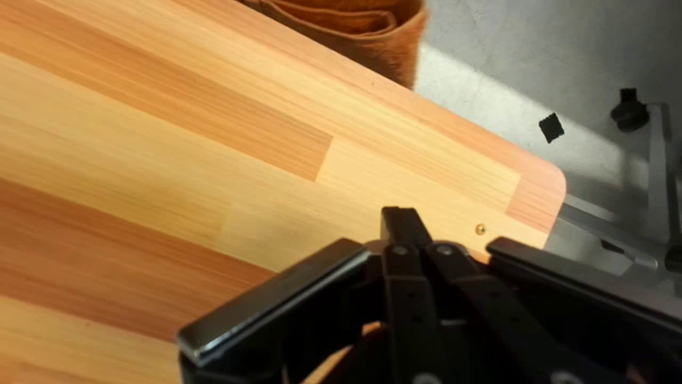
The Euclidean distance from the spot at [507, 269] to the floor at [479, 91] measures 0.914 meters.
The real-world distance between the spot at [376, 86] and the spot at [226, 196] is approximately 0.118 meters.
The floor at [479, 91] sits 0.946 meters from the camera.
